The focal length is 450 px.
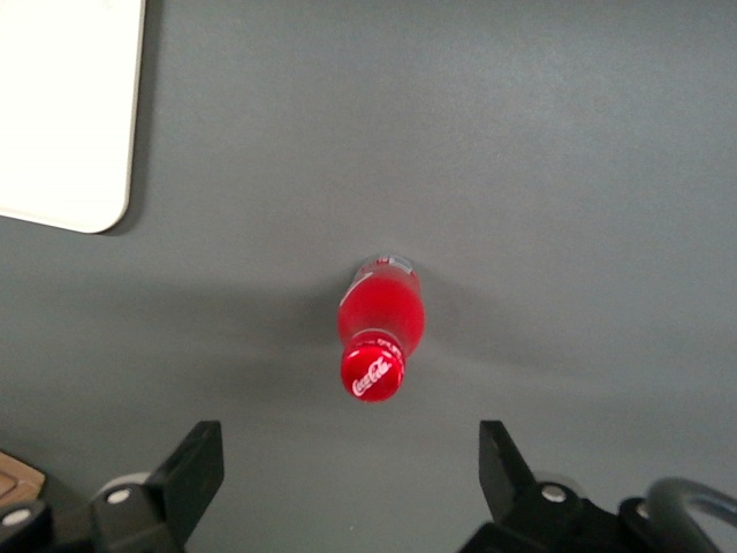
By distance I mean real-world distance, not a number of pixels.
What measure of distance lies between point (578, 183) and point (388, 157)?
0.474 ft

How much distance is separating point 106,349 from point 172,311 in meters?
0.070

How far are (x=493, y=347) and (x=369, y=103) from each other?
0.214 metres

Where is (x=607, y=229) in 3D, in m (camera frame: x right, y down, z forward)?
(0.179, -0.036, 0.338)

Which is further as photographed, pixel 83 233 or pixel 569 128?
pixel 83 233

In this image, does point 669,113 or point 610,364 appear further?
point 610,364

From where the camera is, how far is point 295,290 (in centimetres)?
35.7

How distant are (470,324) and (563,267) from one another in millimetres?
84

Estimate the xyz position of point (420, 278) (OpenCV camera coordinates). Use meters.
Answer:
(0.037, 0.001, 0.350)

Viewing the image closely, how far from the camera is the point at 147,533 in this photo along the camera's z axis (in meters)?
0.078

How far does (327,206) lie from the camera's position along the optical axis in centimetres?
34.4

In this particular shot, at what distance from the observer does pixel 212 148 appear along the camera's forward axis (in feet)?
1.114

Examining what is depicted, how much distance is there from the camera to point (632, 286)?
1.132ft

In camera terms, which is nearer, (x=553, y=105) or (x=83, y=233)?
(x=553, y=105)

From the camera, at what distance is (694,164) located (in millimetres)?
326

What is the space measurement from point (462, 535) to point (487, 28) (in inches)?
16.46

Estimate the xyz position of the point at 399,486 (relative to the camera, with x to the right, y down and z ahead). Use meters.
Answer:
(0.022, 0.184, 0.389)

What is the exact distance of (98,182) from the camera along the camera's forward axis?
34.4cm

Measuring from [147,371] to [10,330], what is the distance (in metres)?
0.122

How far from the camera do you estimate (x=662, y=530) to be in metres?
0.082

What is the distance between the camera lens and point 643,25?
0.311m
